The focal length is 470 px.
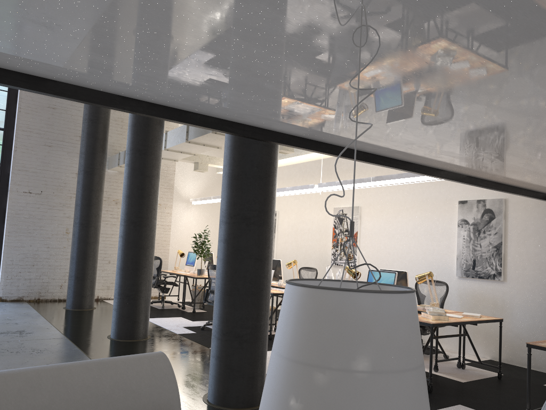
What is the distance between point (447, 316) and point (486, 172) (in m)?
1.68

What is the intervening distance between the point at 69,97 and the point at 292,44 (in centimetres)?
142

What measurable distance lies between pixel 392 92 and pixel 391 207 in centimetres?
629

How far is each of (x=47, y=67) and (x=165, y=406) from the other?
1881 millimetres

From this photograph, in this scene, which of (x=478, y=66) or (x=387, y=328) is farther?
(x=478, y=66)

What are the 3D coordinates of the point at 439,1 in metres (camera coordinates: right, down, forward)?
(0.57, -0.72, 1.61)

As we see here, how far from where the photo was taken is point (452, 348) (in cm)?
733

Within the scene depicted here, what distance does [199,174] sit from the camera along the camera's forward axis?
1234 centimetres

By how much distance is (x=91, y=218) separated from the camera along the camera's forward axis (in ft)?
30.9

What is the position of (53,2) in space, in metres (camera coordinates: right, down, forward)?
(-0.82, -0.78, 1.77)

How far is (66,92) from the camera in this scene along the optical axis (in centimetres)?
269

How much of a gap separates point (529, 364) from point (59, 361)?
4830mm

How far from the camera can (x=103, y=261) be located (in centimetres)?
1090

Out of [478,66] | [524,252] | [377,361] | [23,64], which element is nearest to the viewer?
[377,361]

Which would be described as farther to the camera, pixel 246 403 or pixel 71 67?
pixel 246 403

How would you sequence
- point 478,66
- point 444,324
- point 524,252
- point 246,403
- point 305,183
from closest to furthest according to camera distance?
point 478,66, point 246,403, point 444,324, point 524,252, point 305,183

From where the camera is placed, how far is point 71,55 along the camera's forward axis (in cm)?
228

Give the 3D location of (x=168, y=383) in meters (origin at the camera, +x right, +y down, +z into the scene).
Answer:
(-0.57, 0.93, 2.58)

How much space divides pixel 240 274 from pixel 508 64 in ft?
9.16

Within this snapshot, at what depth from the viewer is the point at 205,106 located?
2992 millimetres

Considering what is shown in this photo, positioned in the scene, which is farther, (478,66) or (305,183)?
(305,183)

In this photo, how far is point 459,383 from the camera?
541cm

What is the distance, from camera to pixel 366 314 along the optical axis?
3.42 feet
